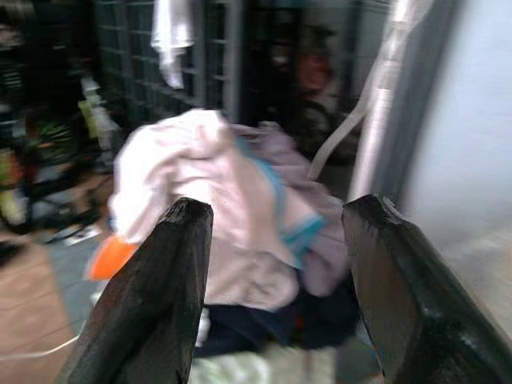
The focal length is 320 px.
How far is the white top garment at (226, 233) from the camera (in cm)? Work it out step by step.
Actual span ≈ 24.5 cm
Edges: (131, 135), (291, 300)
Span in pixels = √((291 − 131)² + (300 − 135)²) = 230 px
Distance = focal length × actual span ÷ span in pixels = 320 × 24.5 ÷ 230 = 34.1 cm
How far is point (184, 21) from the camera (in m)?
1.162
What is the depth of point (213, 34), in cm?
114.1
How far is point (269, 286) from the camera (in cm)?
31.4
